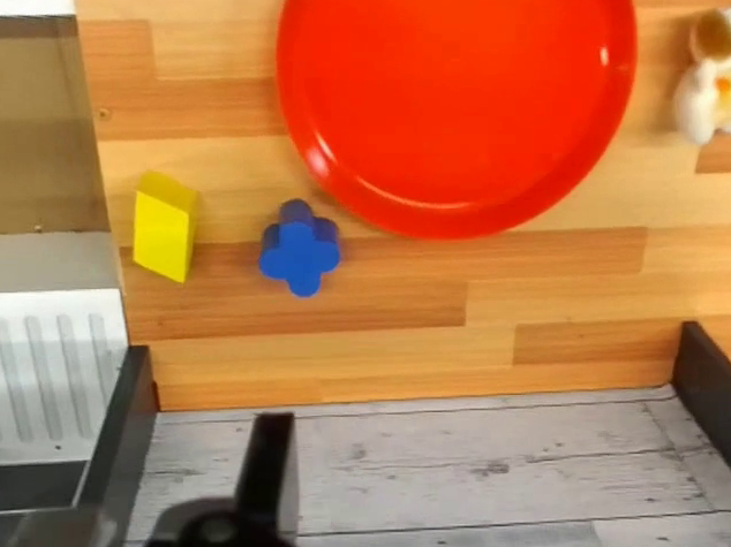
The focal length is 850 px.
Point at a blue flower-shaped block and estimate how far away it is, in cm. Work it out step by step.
Location: (300, 252)
Edges: (279, 281), (321, 218)
Apparent size = √((321 − 279)² + (281 − 218)²) = 76 px
Real size ≈ 4.0 cm
Depth = focal length × real size / apparent size = 850 × 4.0 / 76 = 44.7 cm
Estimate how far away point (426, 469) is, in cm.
46.7
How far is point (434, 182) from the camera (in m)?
0.466
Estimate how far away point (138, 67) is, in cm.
42.8
